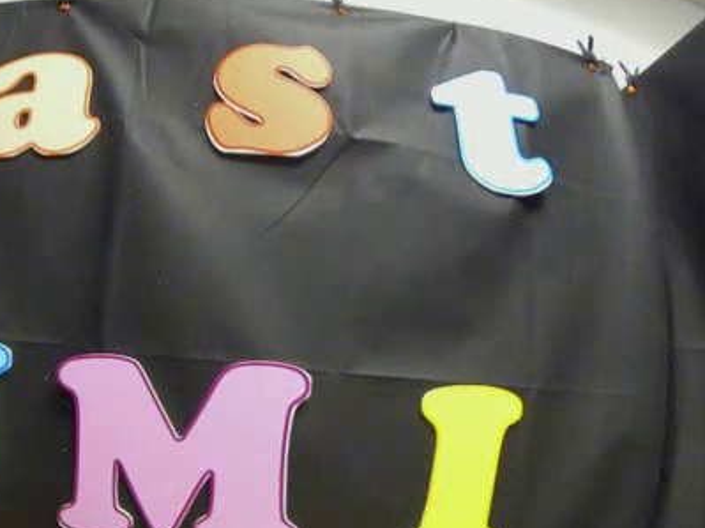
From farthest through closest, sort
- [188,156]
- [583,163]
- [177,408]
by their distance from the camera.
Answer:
[583,163] → [188,156] → [177,408]

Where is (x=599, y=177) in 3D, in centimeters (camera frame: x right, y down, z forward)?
(48.1, -20.2, 100.7)

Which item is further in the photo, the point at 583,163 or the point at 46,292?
the point at 583,163

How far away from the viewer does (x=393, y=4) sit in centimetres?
113.5

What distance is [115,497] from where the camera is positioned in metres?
0.687

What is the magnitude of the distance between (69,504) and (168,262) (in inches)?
17.32

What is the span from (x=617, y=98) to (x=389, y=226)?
690 millimetres

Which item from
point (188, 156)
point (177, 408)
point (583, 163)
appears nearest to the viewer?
point (177, 408)

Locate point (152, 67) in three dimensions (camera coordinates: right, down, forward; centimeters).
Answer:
(-32.2, -41.1, 91.9)

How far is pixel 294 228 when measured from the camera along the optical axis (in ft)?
2.809

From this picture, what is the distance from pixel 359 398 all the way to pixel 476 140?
0.544 m

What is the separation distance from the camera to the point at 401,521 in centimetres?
75.7

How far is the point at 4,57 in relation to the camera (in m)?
0.864

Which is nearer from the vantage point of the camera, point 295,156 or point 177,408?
point 177,408

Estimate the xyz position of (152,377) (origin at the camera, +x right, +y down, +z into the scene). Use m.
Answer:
(-0.281, 0.180, 0.750)

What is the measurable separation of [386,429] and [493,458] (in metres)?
0.182

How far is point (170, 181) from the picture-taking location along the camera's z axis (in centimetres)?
84.1

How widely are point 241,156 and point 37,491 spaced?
0.676m

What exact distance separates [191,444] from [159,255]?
31.9 cm

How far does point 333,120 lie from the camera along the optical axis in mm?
938

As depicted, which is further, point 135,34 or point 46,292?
point 135,34

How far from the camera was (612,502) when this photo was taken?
0.822 metres

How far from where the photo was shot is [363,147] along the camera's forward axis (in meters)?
0.925
